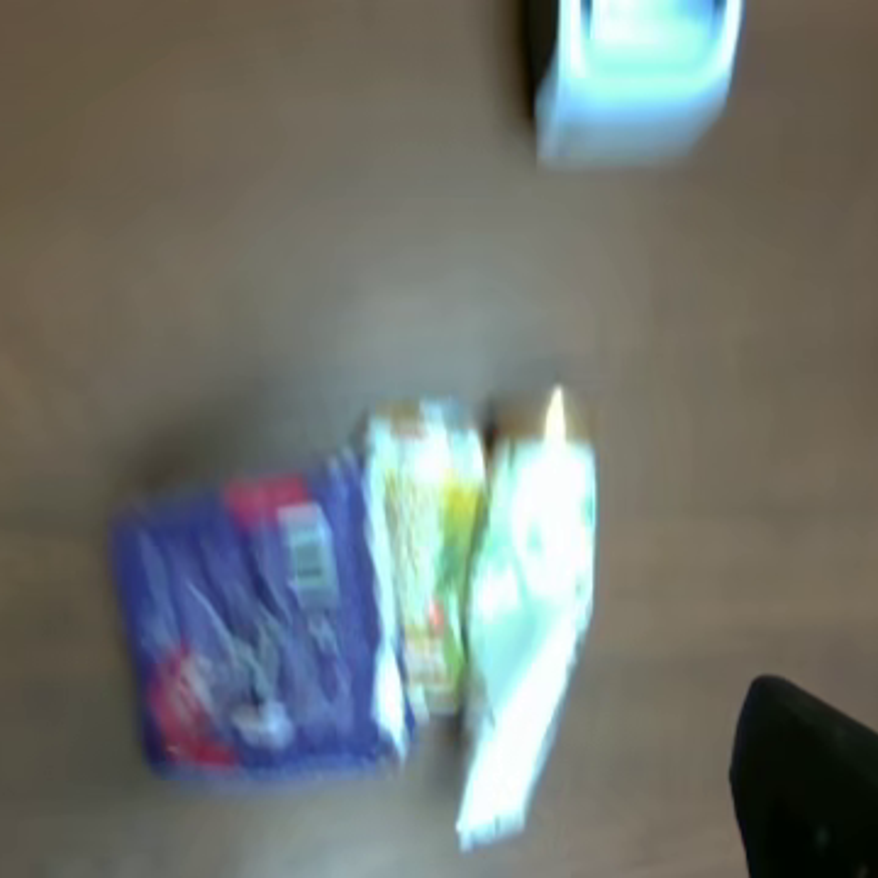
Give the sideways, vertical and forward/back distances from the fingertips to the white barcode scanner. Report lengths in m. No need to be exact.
Move the gripper 0.14 meters right, 0.07 meters up and 0.34 meters forward.
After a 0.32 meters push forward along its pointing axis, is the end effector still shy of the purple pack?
No.
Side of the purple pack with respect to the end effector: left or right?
left
